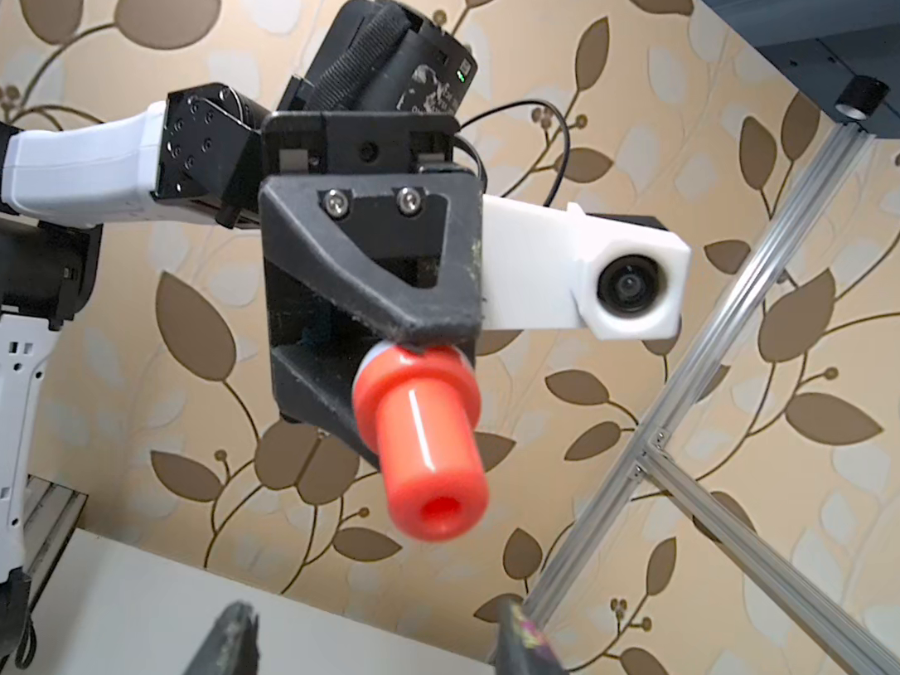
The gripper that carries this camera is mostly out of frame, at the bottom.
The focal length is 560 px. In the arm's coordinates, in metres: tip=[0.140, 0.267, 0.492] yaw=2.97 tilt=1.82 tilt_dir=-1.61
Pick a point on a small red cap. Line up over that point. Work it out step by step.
Small red cap: pixel (416, 393)
Going straight down, the gripper lands at: (380, 641)
Offset right in the picture ≈ -0.011 m (measured parallel to the ground, though from here the point appears right of the landing spot)
Offset up in the picture ≈ 0.017 m
Picture right, in the arm's axes = (cos(yaw), sin(yaw)) = (cos(2.97), sin(2.97)) = (-0.985, 0.171)
Picture up, in the arm's axes = (-sin(yaw), cos(yaw)) = (-0.171, -0.985)
Move = offset right * picture right + offset up * picture up = -0.011 * (-0.985, 0.171) + 0.017 * (-0.171, -0.985) = (0.008, -0.019) m
Target = tip + move = (0.140, 0.267) + (0.008, -0.019) = (0.148, 0.248) m
Length of the move = sqrt(0.008^2 + (-0.019)^2) = 0.021 m
Lined up before moving (within 0.02 m)? 0.021 >= 0.02, so no
